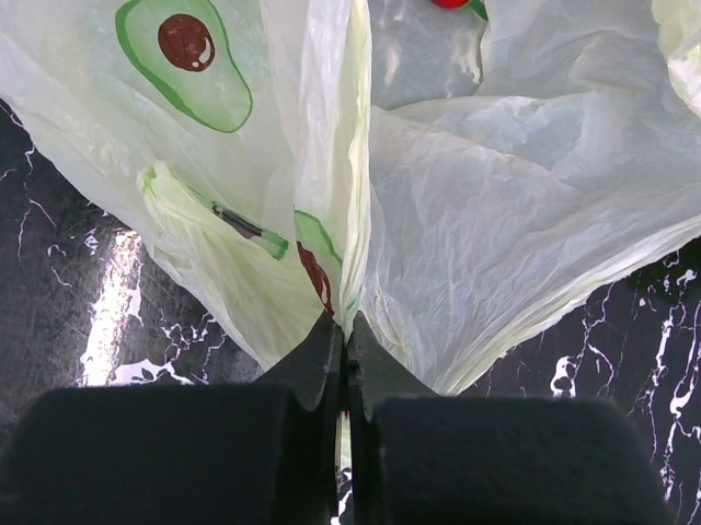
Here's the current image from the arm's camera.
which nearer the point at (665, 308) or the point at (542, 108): point at (542, 108)
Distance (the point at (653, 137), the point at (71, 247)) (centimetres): 33.9
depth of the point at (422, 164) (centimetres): 26.8
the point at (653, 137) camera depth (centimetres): 25.8
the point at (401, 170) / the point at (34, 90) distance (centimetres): 19.5
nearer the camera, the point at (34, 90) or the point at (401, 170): point at (34, 90)
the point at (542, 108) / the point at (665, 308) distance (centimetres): 20.7
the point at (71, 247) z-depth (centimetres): 21.9
